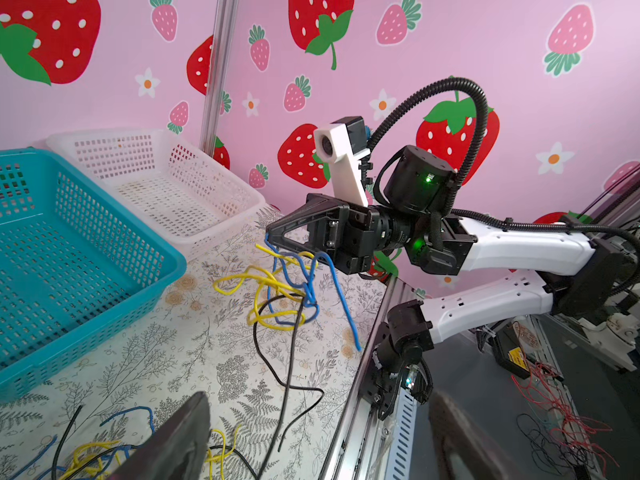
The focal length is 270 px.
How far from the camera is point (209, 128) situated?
877 millimetres

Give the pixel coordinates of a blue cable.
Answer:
[283,257]

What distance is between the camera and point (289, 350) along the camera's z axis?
1.641 ft

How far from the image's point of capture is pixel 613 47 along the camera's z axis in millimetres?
483

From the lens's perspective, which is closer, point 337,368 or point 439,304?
point 439,304

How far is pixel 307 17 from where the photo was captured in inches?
26.11

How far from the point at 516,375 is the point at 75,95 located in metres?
1.19

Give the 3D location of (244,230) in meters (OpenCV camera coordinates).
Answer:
(-0.196, -0.020, 0.701)

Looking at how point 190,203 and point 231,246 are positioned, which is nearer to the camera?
point 231,246

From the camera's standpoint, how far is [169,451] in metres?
0.07

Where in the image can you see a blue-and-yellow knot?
[281,291]

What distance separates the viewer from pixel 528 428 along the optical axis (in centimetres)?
58.6

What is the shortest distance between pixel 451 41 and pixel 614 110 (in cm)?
32.5

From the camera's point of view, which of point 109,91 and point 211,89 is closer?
point 109,91

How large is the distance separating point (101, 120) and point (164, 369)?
21.40 inches

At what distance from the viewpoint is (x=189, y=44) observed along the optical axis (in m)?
0.70

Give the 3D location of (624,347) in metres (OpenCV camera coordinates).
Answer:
(1.115, 0.368, 0.959)

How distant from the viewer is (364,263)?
28.9cm

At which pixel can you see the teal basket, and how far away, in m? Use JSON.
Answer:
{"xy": [73, 267], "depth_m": 0.452}

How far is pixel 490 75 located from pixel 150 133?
779mm
